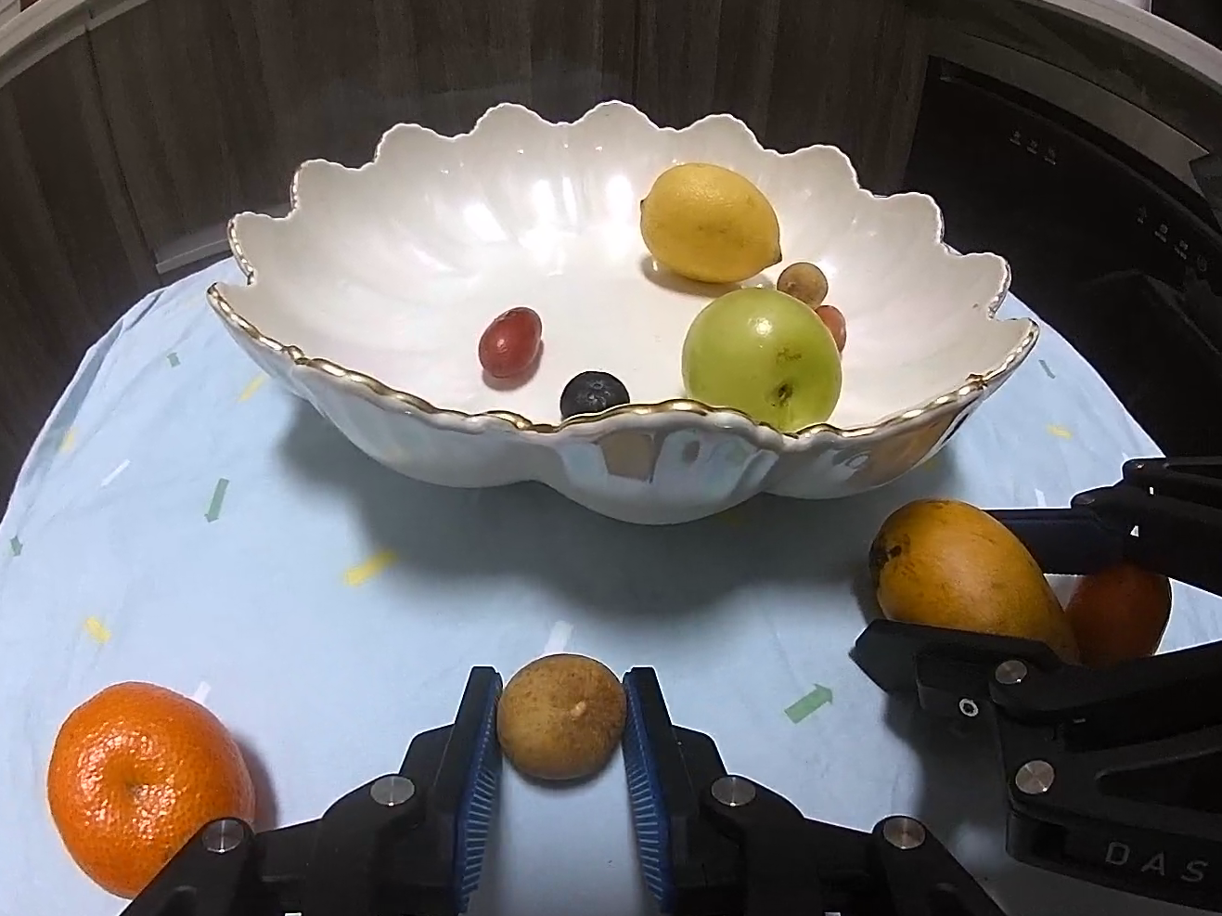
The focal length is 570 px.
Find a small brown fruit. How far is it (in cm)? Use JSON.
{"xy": [561, 719], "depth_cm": 10.2}
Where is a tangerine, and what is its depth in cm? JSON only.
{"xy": [147, 787], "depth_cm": 7.7}
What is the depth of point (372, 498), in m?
0.162
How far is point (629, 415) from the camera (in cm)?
8.4
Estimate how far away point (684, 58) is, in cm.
46.2
